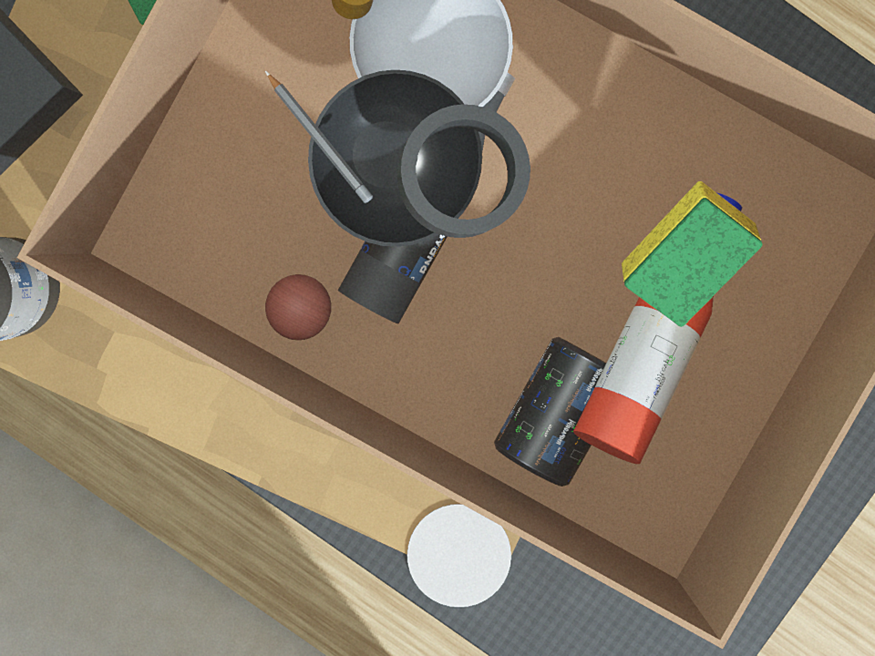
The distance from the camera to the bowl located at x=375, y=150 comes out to 1.29 m.
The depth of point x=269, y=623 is 2.18 m.
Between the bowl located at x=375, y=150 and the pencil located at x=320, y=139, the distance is 0.09 m.
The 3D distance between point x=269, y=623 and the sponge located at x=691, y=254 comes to 1.16 m.
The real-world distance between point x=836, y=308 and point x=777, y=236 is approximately 0.08 m.
